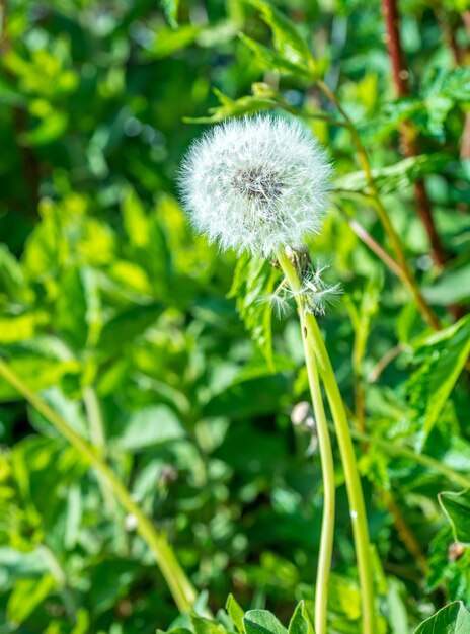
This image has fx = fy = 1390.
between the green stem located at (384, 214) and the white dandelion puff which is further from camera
The green stem

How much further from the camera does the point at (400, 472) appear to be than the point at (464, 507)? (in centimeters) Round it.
8 cm

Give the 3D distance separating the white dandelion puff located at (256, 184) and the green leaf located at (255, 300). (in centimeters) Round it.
6 cm

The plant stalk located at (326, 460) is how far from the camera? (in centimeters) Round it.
40 cm

